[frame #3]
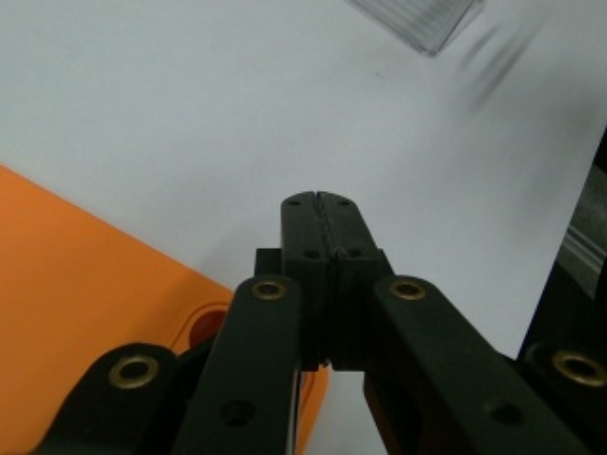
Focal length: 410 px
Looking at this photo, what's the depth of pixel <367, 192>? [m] approximately 0.181m
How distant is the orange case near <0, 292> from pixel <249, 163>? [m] approximately 0.097m
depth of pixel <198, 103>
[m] approximately 0.178m
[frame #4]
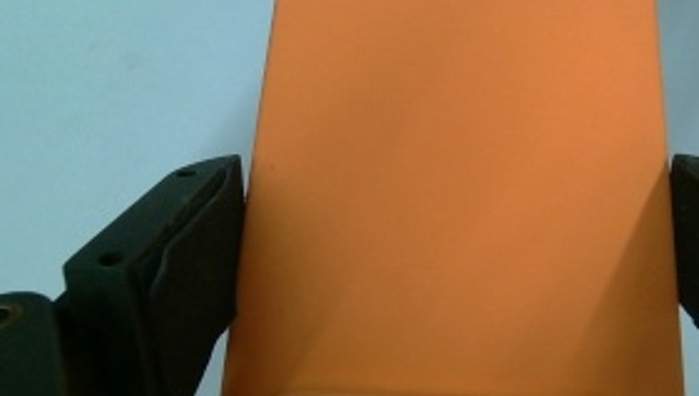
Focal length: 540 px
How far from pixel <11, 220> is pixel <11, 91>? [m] approximately 0.060m
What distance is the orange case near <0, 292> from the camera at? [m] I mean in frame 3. approximately 0.110m
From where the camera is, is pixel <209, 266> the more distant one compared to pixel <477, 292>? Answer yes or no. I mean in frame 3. no
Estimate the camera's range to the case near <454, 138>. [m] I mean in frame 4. approximately 0.089m
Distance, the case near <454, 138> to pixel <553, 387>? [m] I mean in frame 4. approximately 0.042m
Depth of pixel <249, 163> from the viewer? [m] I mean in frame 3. approximately 0.170m
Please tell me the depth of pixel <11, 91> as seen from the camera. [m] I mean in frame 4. approximately 0.255m
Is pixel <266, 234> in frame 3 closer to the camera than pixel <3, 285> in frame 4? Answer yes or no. yes
